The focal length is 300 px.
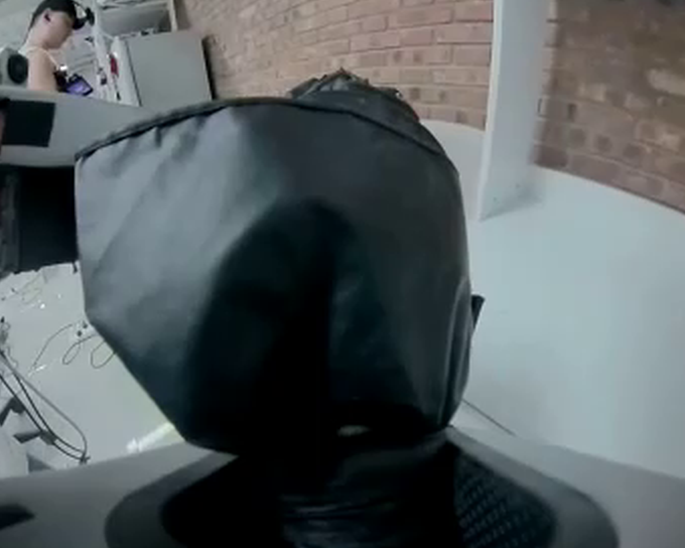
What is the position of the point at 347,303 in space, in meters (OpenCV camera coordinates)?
(0.001, 0.008, 0.078)

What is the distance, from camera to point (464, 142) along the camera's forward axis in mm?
768

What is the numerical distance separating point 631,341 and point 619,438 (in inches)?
5.81

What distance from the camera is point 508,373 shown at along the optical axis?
0.933ft

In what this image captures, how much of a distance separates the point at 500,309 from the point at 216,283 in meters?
0.377

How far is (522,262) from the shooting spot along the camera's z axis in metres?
0.439

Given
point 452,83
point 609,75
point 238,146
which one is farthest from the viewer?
point 452,83

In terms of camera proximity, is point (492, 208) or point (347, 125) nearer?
point (347, 125)

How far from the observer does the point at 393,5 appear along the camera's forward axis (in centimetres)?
76.5

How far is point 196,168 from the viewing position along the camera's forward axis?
68 millimetres

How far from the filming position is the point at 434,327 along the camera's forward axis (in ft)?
0.290

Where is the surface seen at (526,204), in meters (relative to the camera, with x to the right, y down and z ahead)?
(0.412, -0.159, 0.613)

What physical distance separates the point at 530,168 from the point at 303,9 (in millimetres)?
1121

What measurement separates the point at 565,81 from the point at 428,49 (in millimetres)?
405

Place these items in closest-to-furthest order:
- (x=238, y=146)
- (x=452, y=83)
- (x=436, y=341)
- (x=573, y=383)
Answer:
(x=238, y=146), (x=436, y=341), (x=573, y=383), (x=452, y=83)

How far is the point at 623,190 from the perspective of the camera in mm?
532

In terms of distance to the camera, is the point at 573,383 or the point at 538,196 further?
the point at 538,196

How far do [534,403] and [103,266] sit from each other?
1.098 feet

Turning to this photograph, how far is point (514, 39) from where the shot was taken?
0.411 m

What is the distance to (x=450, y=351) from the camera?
0.307ft

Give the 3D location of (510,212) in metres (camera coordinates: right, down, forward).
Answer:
(0.353, -0.132, 0.587)

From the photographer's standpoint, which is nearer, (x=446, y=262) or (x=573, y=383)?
(x=446, y=262)

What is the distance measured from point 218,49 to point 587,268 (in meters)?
2.353
